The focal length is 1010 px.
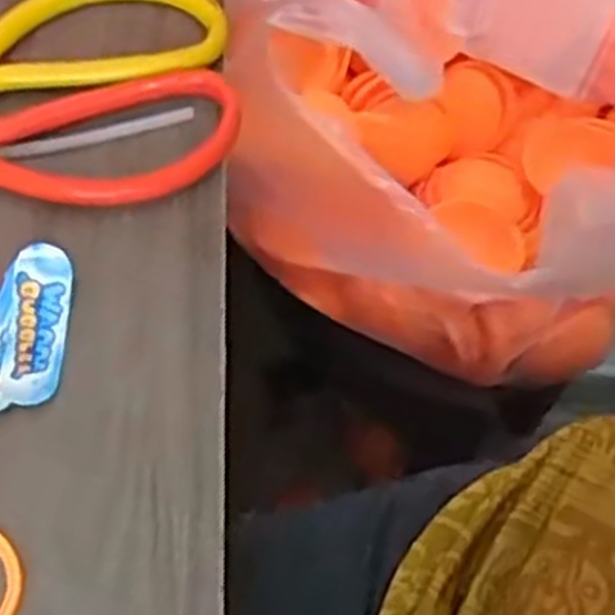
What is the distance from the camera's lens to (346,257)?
1.722 feet

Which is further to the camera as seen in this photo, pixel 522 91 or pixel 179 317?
pixel 522 91

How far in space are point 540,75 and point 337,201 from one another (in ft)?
0.575

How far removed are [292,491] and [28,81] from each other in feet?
2.548

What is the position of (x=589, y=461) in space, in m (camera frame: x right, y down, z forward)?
(0.094, 0.052, 0.347)

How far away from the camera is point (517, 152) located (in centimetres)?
63.8

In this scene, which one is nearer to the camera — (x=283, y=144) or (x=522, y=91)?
(x=283, y=144)

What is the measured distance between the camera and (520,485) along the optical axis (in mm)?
359

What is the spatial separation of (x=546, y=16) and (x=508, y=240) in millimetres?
151

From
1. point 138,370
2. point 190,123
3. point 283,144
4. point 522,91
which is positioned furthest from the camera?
point 522,91

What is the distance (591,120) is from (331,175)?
7.36 inches

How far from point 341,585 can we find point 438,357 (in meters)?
0.233

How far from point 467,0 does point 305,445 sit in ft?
1.799

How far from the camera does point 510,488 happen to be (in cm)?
35.9

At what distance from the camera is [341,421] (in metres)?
1.077

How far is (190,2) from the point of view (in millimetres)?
349

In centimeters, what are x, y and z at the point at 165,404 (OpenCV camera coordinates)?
(-4.1, 2.8, 28.7)

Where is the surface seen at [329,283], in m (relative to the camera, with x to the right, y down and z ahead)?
(0.012, -0.013, 0.564)

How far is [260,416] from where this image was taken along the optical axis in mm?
1062

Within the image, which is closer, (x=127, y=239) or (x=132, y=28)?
(x=127, y=239)

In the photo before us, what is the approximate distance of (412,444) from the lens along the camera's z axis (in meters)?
1.082

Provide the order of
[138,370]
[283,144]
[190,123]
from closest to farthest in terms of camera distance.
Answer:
[138,370] → [190,123] → [283,144]

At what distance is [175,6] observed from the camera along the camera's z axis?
35.2 centimetres
